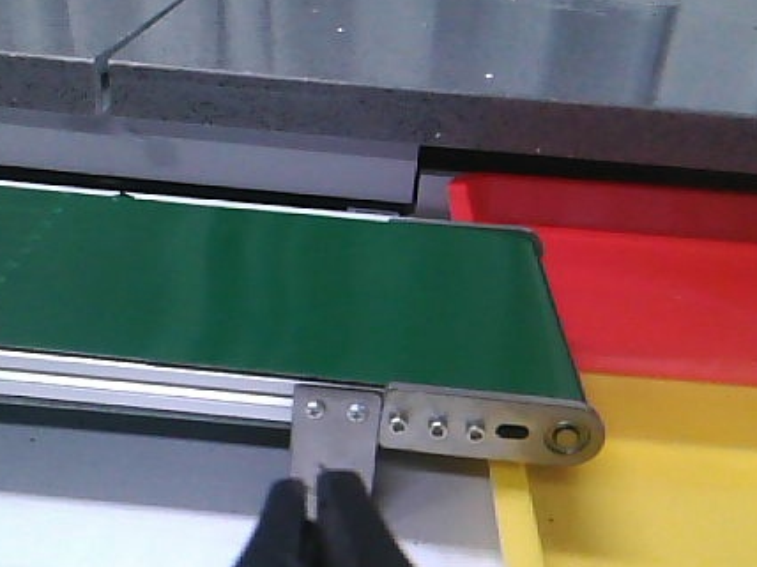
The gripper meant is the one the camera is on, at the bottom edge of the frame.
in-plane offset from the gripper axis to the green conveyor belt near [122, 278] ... Left 0.086 m, down 0.051 m
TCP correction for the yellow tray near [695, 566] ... Right 0.146 m, down 0.143 m
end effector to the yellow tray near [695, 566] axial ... 0.186 m
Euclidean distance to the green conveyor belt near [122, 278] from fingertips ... 0.281 m
